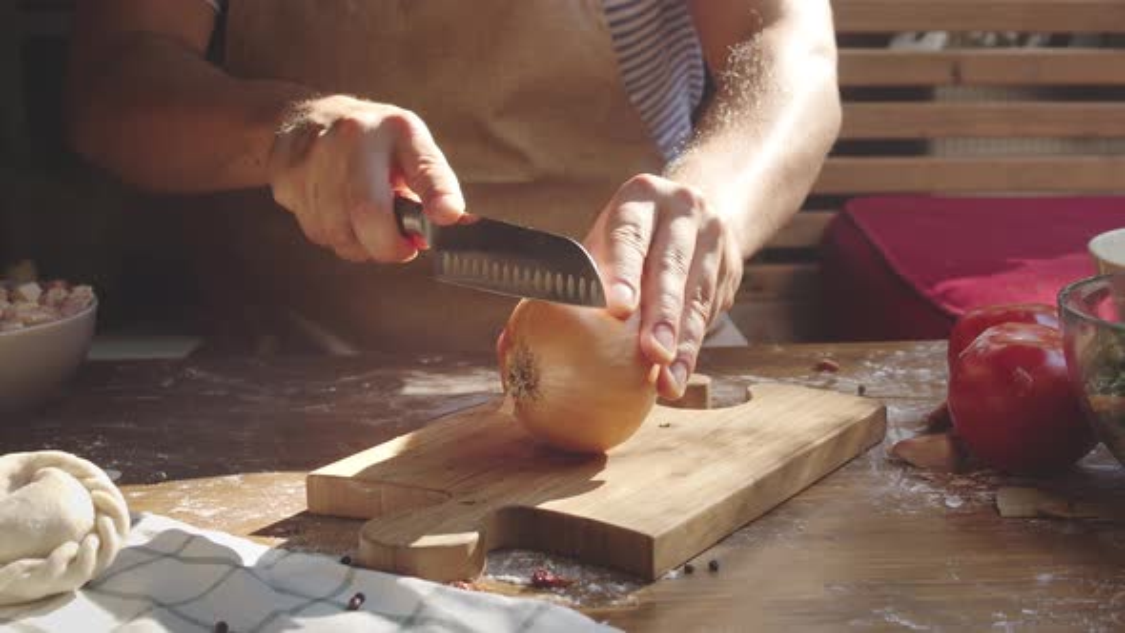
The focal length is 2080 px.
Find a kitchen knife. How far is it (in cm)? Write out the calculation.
Location: (506, 258)
Endpoints: (399, 225), (601, 286)
Size in pixels = √((601 − 399)² + (286 − 225)²) = 211 px
Actual size ≈ 12.7 cm
Depth = focal length × actual size / size in pixels = 2080 × 12.7 / 211 = 125.2 cm
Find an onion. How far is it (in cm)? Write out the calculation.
Location: (574, 374)
Endpoints: (508, 321), (639, 426)
Size in pixels = √((639 − 508)² + (426 − 321)²) = 168 px
Actual size ≈ 10.1 cm
Depth = focal length × actual size / size in pixels = 2080 × 10.1 / 168 = 125.0 cm
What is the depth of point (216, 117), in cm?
154.8
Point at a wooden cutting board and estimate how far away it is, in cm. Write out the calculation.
Location: (588, 494)
Endpoints: (313, 511), (879, 437)
Size in pixels = √((879 − 313)² + (511 − 437)²) = 571 px
Actual size ≈ 33.8 cm
Depth = focal length × actual size / size in pixels = 2080 × 33.8 / 571 = 123.1 cm
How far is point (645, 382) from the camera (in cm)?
125.7
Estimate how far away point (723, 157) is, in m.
1.526
